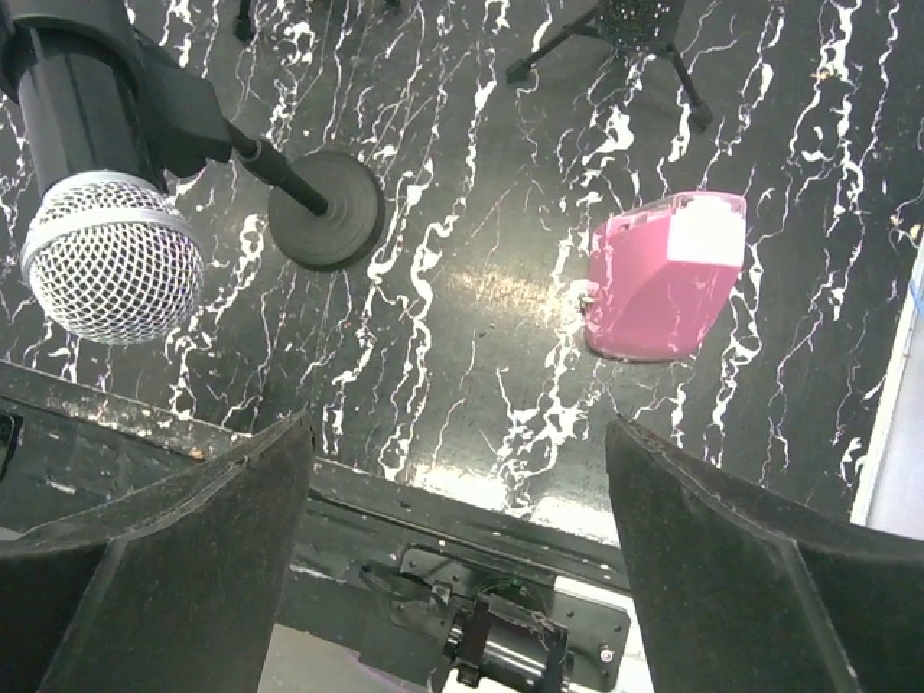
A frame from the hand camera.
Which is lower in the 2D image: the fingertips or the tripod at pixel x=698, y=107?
In the 2D image, the fingertips appear lower than the tripod at pixel x=698, y=107.
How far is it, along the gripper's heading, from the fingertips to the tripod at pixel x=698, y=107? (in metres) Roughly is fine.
0.38 metres in the pointing direction.
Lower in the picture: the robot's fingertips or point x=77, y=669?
In the picture, point x=77, y=669 appears lower than the robot's fingertips.
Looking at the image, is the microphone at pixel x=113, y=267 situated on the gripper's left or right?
Left, as far as I can tell.
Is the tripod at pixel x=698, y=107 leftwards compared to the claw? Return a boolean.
false
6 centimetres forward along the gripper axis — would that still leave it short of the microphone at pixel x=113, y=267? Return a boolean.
false
